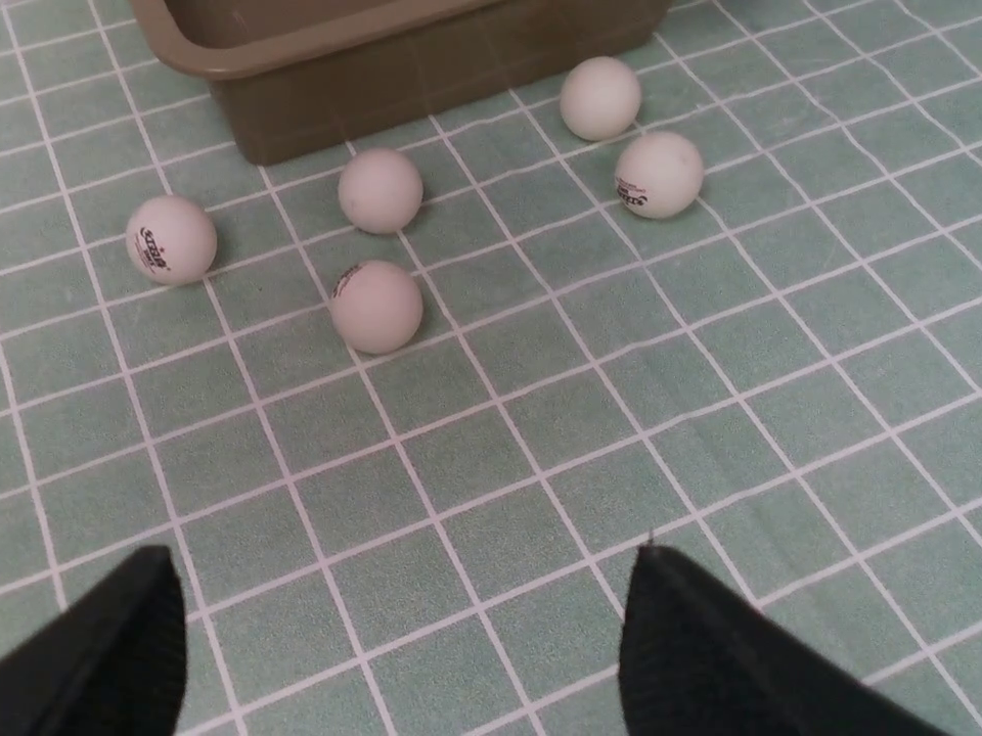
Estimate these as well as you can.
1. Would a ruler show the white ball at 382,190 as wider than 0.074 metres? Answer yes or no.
No
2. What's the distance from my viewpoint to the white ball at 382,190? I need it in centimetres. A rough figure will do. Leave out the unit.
42
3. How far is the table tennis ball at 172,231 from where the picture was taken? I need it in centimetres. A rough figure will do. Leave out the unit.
40
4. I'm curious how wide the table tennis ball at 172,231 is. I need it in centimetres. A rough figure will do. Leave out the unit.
4
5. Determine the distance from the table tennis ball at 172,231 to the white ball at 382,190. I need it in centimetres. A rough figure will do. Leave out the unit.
10
